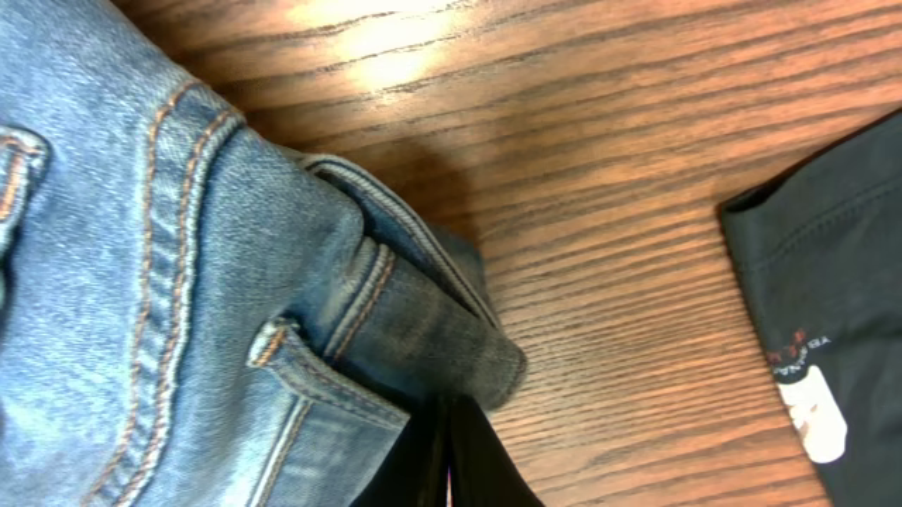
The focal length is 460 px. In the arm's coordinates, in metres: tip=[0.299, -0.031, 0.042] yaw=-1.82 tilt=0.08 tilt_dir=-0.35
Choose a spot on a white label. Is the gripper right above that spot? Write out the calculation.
White label: at (819, 421)
Going straight down, the gripper lands at: (446, 384)
Gap right in the image ≈ 0.124 m
Gap up in the image ≈ -0.039 m
Image right, in the arm's axes = (cos(yaw), sin(yaw)) = (cos(-1.82), sin(-1.82)) = (-0.247, -0.969)
Image up, in the arm's axes = (-sin(yaw), cos(yaw)) = (0.969, -0.247)
Move = gap right · image right + gap up · image up = 0.124 · (-0.247, -0.969) + (-0.039) · (0.969, -0.247) = (-0.068, -0.111) m
New position = tip + move = (0.299, -0.031) + (-0.068, -0.111) = (0.231, -0.142) m
Length of the move = √((-0.068)² + (-0.111)²) = 0.130 m
Lined up (within 0.02 m)? 0.130 ≥ 0.02, so no
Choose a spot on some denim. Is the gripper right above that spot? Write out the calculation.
Denim: at (199, 220)
Going straight down, the gripper lands at: (446, 384)
Gap right in the image ≈ -0.048 m
Gap up in the image ≈ 0.040 m
Image right, in the arm's axes = (cos(yaw), sin(yaw)) = (cos(-1.82), sin(-1.82)) = (-0.247, -0.969)
Image up, in the arm's axes = (-sin(yaw), cos(yaw)) = (0.969, -0.247)
Move = gap right · image right + gap up · image up = -0.048 · (-0.247, -0.969) + 0.040 · (0.969, -0.247) = (0.051, 0.037) m
New position = tip + move = (0.299, -0.031) + (0.051, 0.037) = (0.350, 0.006) m
Length of the move = √(0.051² + 0.037²) = 0.063 m
Lined up (within 0.02 m)? 0.063 ≥ 0.02, so no
